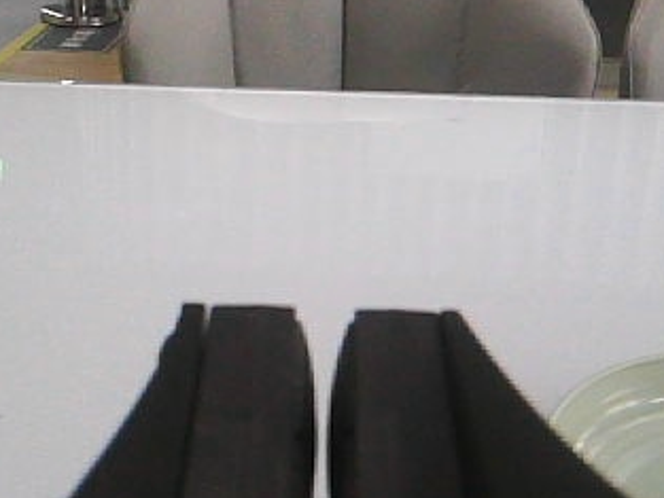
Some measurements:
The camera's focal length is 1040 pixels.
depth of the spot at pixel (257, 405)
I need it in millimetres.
96 millimeters.
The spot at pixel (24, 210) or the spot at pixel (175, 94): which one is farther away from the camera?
The spot at pixel (175, 94).
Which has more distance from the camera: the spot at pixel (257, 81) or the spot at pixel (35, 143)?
The spot at pixel (257, 81).
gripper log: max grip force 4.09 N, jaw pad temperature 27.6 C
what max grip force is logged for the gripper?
4.09 N
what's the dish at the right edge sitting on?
It's sitting on the white tabletop.
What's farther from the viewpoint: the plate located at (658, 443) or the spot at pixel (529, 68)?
The spot at pixel (529, 68).
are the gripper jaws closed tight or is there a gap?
There's a narrow gap between them, so they aren't fully closed.
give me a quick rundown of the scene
A dark two-fingered gripper is over a glossy white table, with a pale green round dish partly in view at the lower right. Behind the table are grey upholstered seats or chair backs, and there's a wooden piece with something shiny and metallic on it at the top left.
